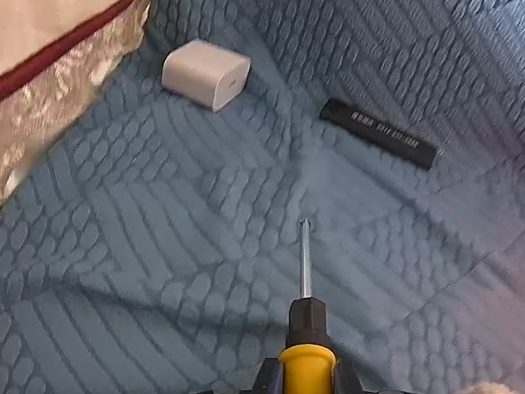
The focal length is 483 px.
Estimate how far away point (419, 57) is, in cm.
31.1
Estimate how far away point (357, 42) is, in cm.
30.8
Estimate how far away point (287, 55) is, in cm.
32.2
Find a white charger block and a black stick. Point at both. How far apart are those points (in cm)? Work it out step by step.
White charger block: at (206, 73), depth ~ 28.8 cm
Black stick: at (378, 134), depth ~ 32.3 cm
Gap in the image plane ~ 11.8 cm
Depth gap = 32.3 - 28.8 = 3.5 cm
Total distance = sqrt(gap in the image plane**2 + depth gap**2) = sqrt(11.8**2 + 3.5**2) = 12.3 cm
